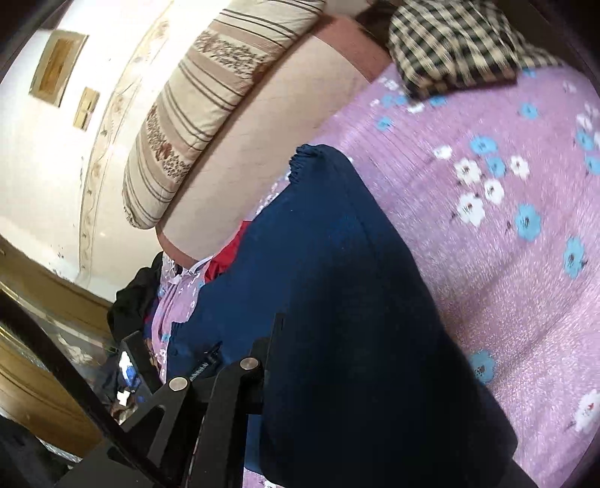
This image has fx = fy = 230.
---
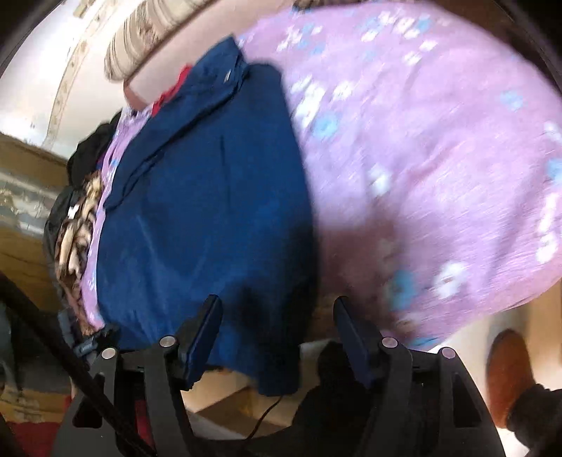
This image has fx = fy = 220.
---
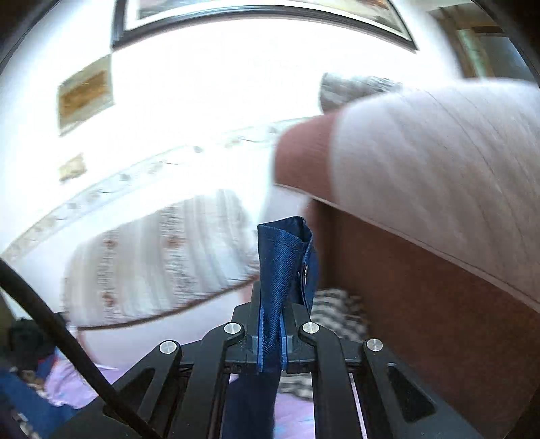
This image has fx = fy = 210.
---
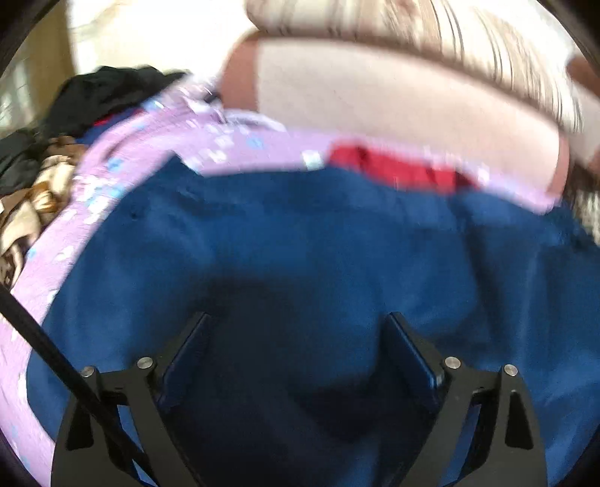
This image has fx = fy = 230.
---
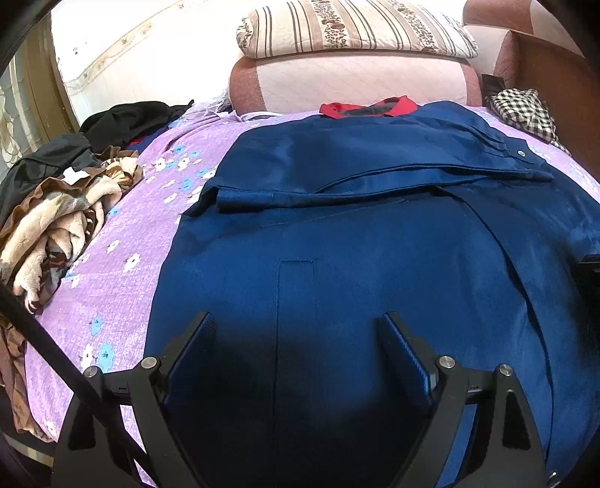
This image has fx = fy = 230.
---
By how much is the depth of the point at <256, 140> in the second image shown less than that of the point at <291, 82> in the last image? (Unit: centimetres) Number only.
30.9
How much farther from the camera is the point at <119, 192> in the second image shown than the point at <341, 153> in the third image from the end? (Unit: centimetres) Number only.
8.2
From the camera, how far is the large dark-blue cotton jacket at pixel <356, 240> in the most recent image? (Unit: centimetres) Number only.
15.4
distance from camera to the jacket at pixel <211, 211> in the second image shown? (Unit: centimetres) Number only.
19.5
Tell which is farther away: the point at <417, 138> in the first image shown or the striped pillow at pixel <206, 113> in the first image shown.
striped pillow at pixel <206, 113> in the first image shown
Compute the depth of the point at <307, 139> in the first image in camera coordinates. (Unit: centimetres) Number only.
44.9
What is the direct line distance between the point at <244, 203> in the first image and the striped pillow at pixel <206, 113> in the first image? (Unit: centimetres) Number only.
23.8
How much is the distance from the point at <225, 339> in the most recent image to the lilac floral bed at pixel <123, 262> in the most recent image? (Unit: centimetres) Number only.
18.3
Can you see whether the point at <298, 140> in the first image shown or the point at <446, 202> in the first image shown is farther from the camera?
point at <298, 140> in the first image shown
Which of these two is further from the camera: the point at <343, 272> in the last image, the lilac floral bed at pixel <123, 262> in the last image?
lilac floral bed at pixel <123, 262> in the last image
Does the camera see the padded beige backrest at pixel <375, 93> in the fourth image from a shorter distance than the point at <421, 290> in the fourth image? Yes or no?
No
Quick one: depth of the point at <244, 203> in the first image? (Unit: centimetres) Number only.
54.3
